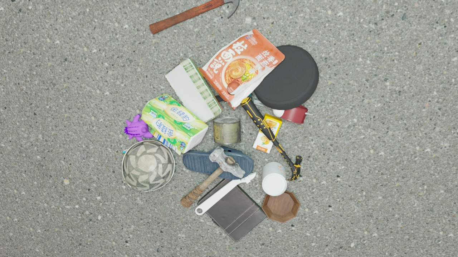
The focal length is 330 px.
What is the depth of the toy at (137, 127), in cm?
113.1
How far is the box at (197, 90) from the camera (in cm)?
105.7
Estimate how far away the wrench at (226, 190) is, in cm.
115.0
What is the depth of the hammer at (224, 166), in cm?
110.9
